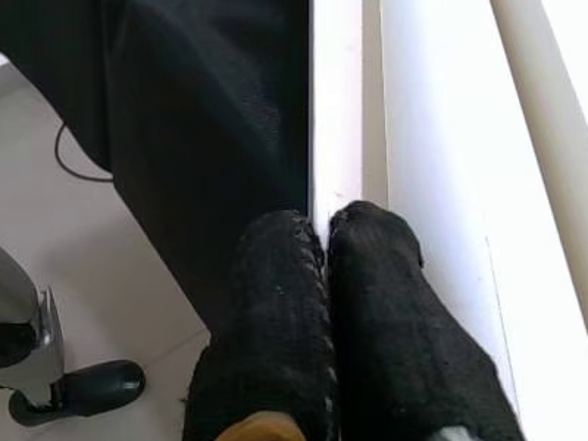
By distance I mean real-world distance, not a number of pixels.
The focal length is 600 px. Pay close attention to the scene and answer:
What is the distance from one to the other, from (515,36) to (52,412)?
0.758 metres

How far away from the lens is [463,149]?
0.116 metres

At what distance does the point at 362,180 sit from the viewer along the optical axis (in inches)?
4.39

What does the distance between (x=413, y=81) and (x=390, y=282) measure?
2.56 inches

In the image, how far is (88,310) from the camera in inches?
34.37

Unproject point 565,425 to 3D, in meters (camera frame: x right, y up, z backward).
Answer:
(0.040, -0.030, -0.091)

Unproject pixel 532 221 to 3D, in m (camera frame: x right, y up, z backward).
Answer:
(0.044, 0.000, -0.114)

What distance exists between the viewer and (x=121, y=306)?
2.888 feet

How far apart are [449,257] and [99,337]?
837 mm

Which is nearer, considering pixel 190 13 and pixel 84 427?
pixel 190 13

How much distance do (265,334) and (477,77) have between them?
91 mm

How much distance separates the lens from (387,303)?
70mm

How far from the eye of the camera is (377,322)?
0.068m

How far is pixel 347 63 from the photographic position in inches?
5.08

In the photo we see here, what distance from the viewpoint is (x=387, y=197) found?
11.1 centimetres

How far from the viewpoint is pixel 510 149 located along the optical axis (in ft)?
0.404

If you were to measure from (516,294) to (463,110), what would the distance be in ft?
0.132

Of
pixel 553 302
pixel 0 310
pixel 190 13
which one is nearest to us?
pixel 553 302

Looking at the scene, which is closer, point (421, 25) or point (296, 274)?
point (296, 274)

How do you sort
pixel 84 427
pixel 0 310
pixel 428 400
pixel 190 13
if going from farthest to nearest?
pixel 84 427 > pixel 0 310 > pixel 190 13 > pixel 428 400

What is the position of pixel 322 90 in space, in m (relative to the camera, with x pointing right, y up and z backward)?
(0.006, 0.027, -0.122)

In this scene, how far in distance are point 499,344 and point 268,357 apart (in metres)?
0.049

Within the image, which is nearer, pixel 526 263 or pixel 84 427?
pixel 526 263
